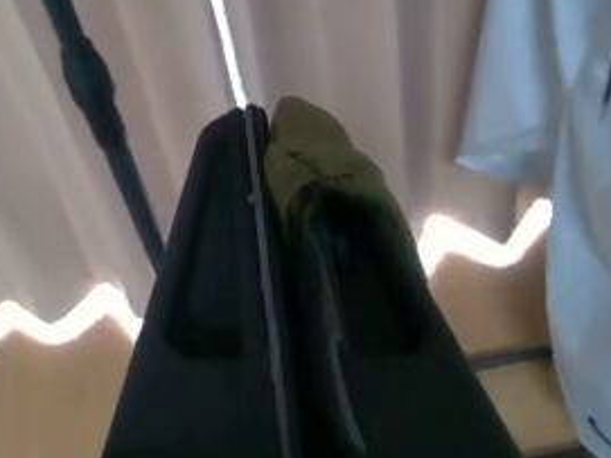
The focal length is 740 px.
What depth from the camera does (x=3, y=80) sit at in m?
0.775

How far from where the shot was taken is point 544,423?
116.6 cm

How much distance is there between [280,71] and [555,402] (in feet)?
2.230

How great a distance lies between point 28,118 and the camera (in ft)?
2.728

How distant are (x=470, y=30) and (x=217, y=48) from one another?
0.931 ft

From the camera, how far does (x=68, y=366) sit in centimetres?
124.6

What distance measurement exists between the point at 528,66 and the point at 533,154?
0.133 metres

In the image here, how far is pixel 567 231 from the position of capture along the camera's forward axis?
77.3 centimetres

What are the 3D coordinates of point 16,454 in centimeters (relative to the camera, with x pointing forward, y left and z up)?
(117.4, 46.7, -36.4)

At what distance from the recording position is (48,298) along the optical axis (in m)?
1.194

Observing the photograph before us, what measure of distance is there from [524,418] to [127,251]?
64.4cm

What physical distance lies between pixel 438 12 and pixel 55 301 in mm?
774

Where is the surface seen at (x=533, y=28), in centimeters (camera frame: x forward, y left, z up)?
(77.3, -23.0, 20.8)

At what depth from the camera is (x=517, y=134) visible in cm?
88.8

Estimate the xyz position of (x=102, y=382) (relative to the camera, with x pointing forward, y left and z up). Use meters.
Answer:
(1.228, 0.342, -0.256)

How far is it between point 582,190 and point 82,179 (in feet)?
1.934

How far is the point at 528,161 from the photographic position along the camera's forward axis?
92.8 centimetres

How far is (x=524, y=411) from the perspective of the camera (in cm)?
117.6
